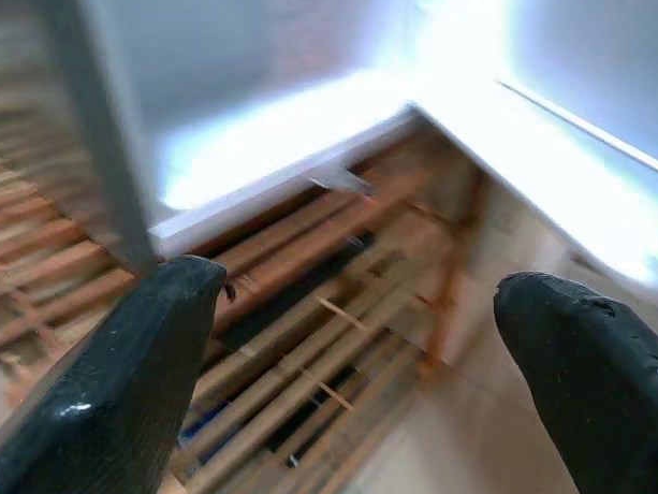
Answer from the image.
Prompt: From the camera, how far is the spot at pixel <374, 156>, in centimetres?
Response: 40.1 centimetres

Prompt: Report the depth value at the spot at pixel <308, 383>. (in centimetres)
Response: 48.2 centimetres

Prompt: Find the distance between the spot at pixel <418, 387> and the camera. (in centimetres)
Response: 89.7 centimetres

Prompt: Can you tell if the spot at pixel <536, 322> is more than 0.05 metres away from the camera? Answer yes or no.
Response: yes

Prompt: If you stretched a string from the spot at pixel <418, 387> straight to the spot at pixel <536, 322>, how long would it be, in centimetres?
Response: 86.7 centimetres

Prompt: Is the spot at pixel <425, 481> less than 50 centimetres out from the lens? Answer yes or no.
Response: no

